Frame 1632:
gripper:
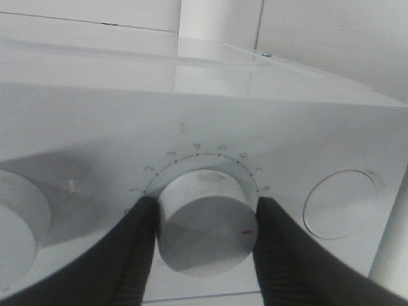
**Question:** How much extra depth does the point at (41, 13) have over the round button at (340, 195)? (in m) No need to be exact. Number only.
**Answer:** 0.60

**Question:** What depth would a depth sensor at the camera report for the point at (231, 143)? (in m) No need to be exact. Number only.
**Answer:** 0.12

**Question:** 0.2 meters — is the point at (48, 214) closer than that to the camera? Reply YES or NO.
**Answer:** YES

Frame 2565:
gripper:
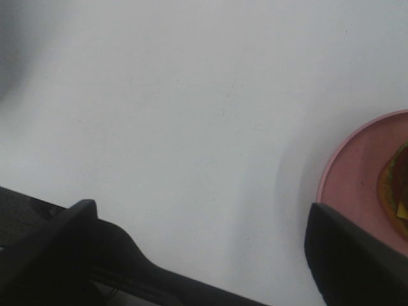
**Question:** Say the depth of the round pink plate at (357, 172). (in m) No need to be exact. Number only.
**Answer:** 0.31

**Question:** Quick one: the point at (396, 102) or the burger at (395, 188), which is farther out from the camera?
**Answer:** point at (396, 102)

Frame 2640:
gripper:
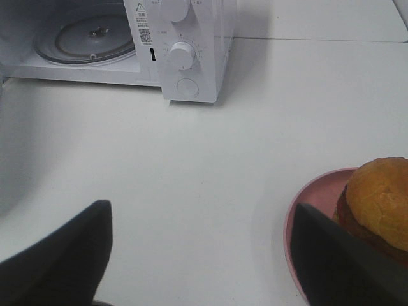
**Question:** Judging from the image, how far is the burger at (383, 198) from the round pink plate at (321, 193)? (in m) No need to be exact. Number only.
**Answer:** 0.11

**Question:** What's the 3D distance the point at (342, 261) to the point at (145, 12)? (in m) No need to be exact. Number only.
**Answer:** 0.42

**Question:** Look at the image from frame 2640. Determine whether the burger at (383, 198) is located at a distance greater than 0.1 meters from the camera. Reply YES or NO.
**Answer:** YES

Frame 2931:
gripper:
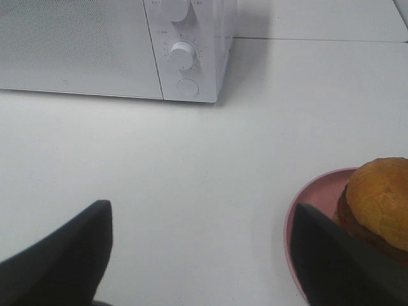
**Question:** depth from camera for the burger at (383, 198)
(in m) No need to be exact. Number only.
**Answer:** 0.28

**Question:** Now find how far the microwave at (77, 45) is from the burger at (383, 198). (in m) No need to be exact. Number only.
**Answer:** 0.45

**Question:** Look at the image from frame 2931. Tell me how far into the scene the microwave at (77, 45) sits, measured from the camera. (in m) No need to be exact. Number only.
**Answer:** 0.49

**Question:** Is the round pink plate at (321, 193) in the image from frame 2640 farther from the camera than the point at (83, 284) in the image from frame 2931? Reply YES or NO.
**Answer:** YES

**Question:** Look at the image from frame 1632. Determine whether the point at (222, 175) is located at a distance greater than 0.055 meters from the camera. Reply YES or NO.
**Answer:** YES

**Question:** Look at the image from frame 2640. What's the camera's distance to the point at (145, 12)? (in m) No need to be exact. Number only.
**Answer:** 0.44

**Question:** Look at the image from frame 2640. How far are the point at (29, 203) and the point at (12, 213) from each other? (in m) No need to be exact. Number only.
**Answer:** 0.02

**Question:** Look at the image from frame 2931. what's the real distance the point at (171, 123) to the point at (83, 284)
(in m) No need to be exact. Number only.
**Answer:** 0.44

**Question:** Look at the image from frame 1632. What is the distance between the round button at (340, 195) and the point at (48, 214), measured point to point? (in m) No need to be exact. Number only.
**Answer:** 0.11

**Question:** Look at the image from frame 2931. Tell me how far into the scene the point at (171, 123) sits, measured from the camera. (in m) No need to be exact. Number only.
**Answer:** 0.52

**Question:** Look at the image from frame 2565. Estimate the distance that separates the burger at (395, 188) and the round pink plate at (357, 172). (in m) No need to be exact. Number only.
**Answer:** 0.05

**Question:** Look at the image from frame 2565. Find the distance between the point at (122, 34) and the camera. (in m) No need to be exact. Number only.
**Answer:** 0.37

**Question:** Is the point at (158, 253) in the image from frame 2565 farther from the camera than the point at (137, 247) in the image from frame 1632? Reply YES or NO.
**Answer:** YES

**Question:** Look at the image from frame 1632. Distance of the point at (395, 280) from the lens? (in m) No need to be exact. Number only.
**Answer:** 0.16

